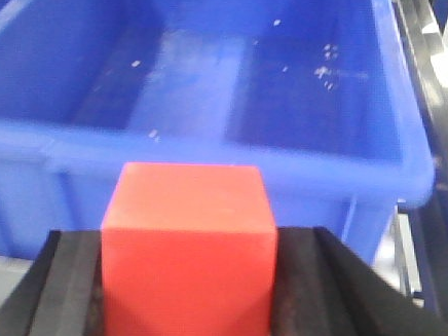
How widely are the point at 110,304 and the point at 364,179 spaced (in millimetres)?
227

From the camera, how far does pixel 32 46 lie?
0.458m

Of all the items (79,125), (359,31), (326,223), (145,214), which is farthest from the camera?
(79,125)

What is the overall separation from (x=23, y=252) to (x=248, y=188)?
336 mm

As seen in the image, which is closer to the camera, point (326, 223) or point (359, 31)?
point (326, 223)

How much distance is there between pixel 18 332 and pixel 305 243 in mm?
56

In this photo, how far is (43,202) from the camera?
0.354 meters

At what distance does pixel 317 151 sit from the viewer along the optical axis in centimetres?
55.6

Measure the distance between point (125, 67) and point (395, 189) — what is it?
450 mm

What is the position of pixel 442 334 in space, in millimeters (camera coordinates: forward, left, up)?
(77, -30, -23)

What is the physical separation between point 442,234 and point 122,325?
1.473 feet

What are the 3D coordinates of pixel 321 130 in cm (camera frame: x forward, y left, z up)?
(58.1, -10.8, 4.2)

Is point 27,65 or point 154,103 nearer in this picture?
point 27,65

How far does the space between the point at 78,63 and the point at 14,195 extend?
255mm

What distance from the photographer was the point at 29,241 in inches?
15.38

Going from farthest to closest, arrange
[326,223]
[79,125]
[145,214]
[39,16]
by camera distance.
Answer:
1. [79,125]
2. [39,16]
3. [326,223]
4. [145,214]

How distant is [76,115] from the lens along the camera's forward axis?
575 mm

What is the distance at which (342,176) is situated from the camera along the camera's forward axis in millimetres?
306

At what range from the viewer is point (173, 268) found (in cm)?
10.2

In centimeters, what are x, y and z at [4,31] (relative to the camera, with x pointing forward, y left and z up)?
(41.2, 18.4, 11.4)

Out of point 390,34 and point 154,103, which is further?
point 154,103

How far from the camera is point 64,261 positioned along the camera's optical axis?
0.097 m

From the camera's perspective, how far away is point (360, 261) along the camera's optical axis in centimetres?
9.8
